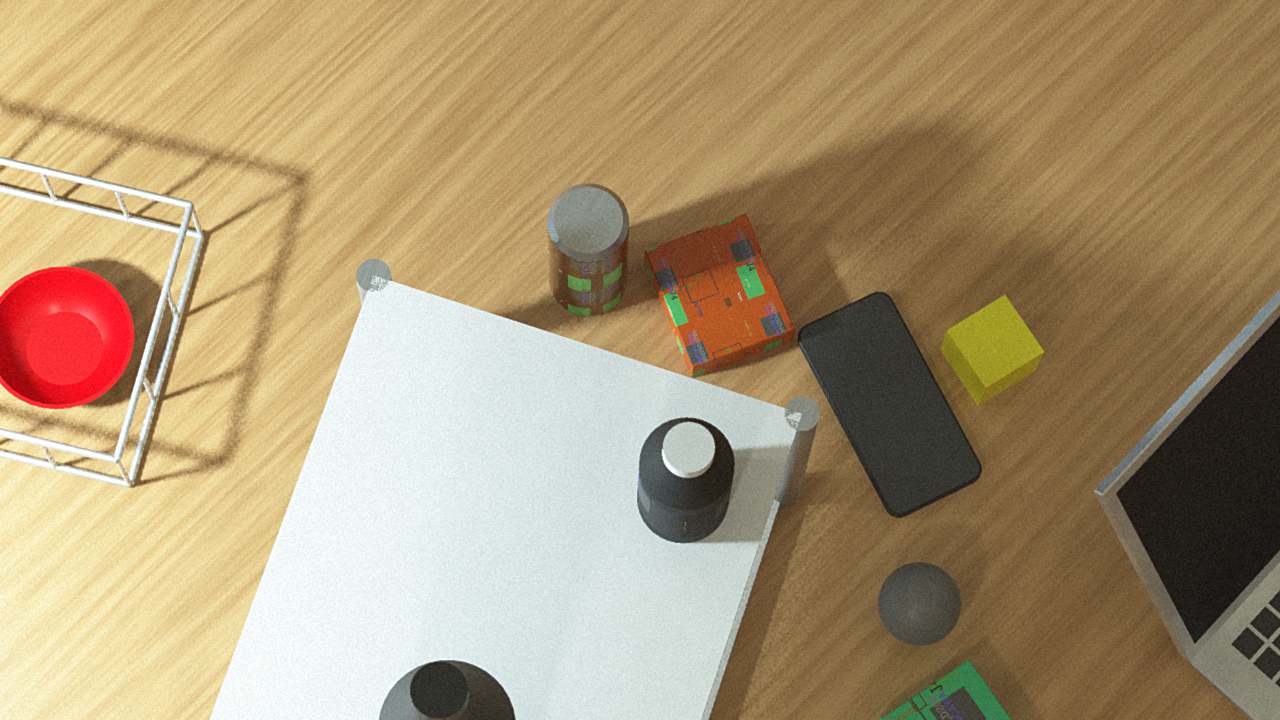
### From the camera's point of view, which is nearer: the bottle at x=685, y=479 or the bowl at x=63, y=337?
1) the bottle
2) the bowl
1

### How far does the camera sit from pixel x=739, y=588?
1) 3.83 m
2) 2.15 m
2

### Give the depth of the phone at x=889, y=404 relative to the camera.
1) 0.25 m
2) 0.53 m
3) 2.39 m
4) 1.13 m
3

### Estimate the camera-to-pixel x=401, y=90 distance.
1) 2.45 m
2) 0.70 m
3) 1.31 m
1

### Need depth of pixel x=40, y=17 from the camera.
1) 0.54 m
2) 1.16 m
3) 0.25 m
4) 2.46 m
4

